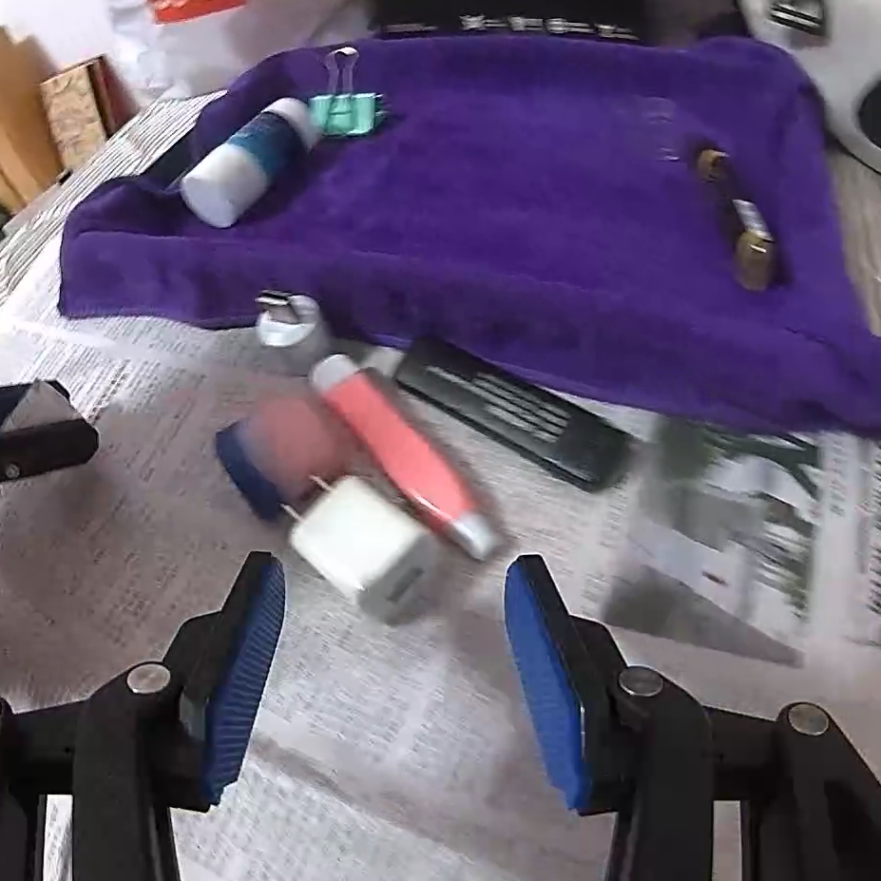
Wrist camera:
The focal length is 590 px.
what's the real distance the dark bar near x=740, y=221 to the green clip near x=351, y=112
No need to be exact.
~9 inches
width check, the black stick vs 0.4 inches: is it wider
yes
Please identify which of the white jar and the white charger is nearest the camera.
the white charger
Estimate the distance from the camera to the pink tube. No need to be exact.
~7 inches
